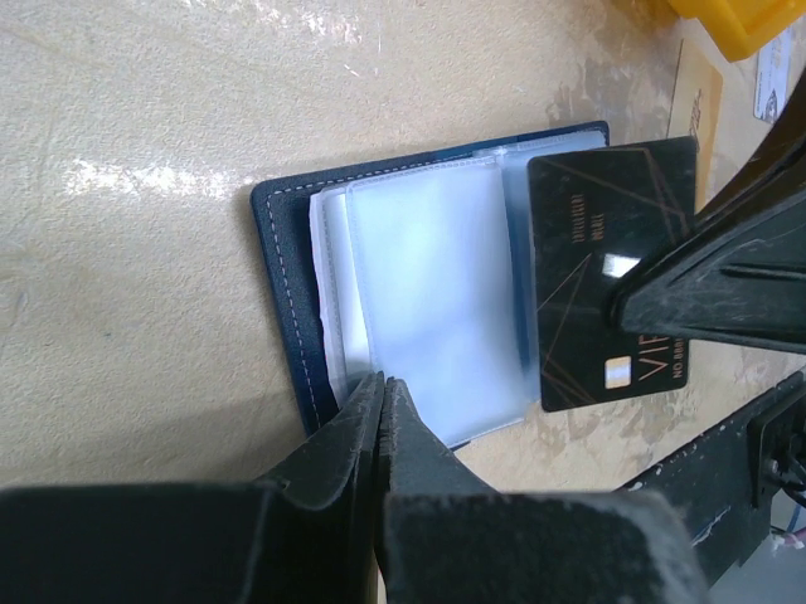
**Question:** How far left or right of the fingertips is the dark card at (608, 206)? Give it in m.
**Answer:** Right: 0.070m

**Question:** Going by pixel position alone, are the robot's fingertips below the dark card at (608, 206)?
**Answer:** Yes

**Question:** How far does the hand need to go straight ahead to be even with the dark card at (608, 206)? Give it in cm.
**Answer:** Approximately 4.3cm

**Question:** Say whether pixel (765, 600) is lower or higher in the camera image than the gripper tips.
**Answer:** Lower

